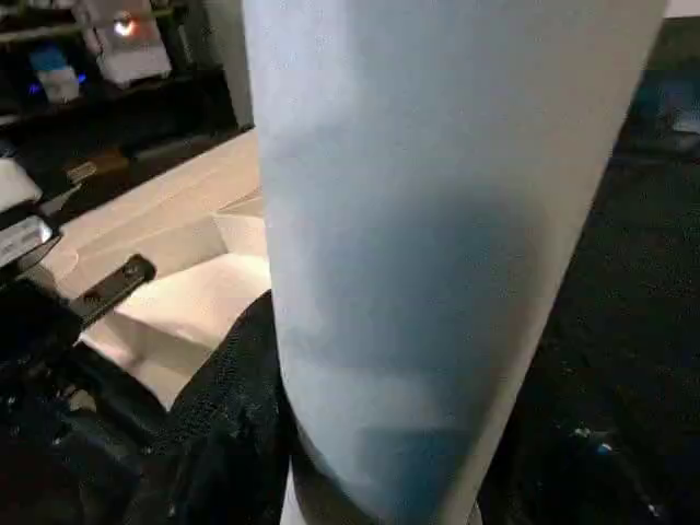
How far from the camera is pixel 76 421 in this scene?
0.19 metres

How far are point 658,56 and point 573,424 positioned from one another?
2.499 feet

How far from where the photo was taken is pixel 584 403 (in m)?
0.07

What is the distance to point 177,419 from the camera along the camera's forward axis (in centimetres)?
6.6

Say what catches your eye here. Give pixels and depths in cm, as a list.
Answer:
- leg [436,219]: 4.7 cm

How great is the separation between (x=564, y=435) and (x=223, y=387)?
0.05 metres

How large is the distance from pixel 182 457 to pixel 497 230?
5.2cm

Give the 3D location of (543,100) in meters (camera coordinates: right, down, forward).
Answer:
(0.018, -0.016, 0.042)

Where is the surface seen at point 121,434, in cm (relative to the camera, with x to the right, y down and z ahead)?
(-10.4, 7.6, 19.4)

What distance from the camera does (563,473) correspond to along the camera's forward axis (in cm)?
6.5

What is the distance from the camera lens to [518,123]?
43 mm

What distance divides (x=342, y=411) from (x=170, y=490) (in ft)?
0.08

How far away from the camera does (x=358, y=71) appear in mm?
42

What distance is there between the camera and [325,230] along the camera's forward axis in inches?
2.02

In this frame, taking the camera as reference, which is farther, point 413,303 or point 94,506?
point 94,506

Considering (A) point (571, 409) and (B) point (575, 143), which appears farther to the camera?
(A) point (571, 409)

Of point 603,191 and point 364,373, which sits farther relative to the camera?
point 603,191

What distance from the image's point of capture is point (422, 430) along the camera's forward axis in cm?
6.5
